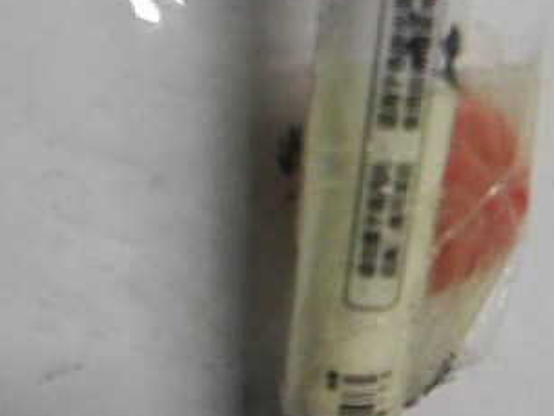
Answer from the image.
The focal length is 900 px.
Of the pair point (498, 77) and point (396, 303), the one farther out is point (498, 77).
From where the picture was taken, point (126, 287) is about 11.8 cm away.
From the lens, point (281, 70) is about 11.3 cm away.
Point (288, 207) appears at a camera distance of 11.7 cm.
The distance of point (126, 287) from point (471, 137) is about 4.8 cm.
